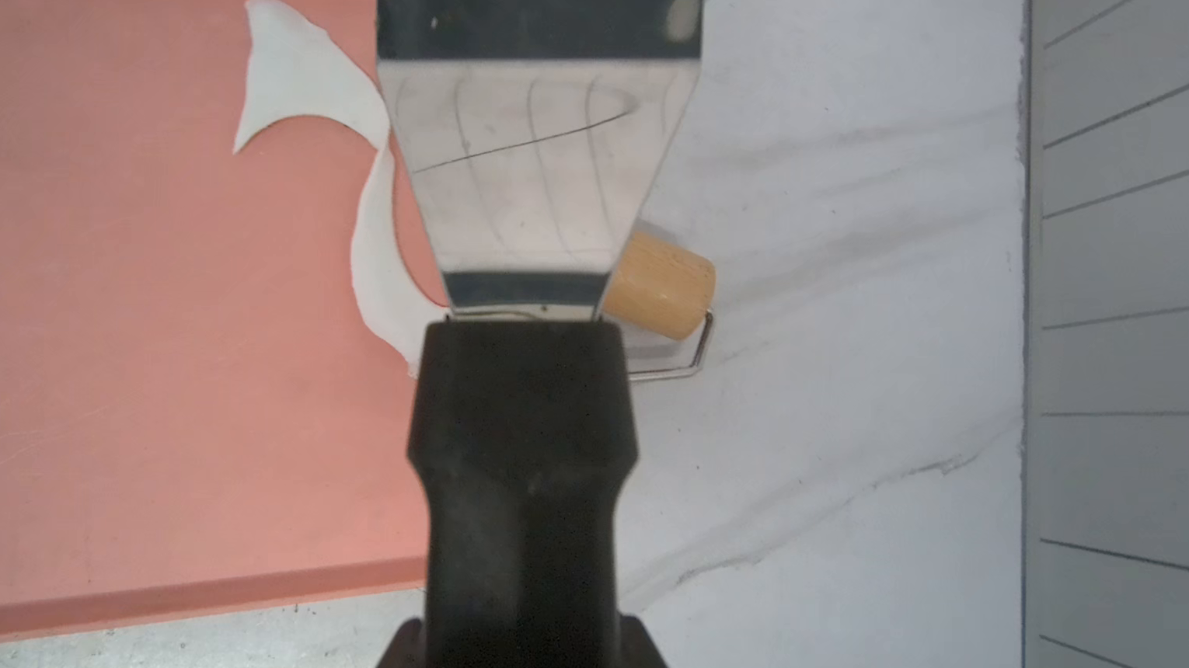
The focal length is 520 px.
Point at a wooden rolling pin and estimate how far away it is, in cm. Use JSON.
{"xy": [658, 296], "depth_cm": 23.3}
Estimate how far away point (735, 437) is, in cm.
27.6
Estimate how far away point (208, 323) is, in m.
0.228
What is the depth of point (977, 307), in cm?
32.5
